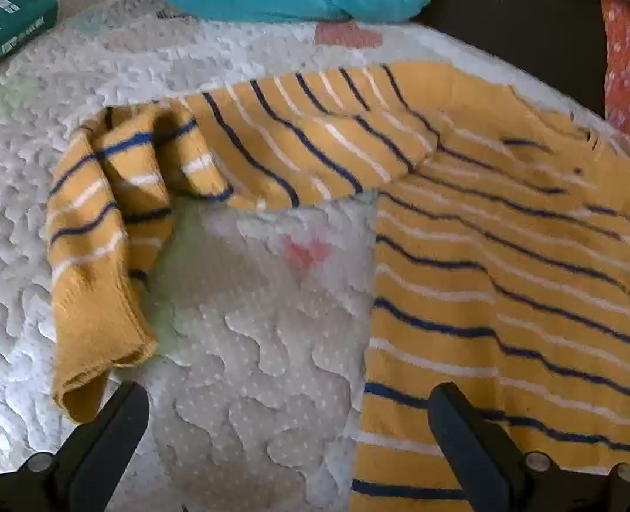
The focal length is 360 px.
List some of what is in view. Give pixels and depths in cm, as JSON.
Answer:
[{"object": "small yellow shirt", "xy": [526, 300], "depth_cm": 18.9}]

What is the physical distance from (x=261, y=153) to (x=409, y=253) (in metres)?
0.117

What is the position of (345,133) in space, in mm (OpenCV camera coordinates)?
(21, -83, 234)

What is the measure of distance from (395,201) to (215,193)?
0.358ft

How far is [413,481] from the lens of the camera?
4.94 inches

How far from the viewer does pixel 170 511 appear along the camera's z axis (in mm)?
119

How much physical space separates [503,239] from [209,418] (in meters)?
0.201

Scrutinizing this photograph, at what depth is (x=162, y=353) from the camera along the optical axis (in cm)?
15.0

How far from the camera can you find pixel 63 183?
15.9 cm

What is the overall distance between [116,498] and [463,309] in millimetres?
195

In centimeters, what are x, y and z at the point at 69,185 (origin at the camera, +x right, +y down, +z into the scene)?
(-13.0, -4.1, 15.8)

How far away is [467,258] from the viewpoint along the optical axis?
197 mm

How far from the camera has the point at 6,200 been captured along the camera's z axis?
0.592ft

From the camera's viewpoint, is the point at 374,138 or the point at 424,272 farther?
the point at 374,138

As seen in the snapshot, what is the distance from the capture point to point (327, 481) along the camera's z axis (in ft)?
0.436

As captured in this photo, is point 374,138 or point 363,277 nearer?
point 363,277

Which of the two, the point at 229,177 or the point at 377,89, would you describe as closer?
the point at 229,177

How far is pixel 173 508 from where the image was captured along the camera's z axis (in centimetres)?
12.0
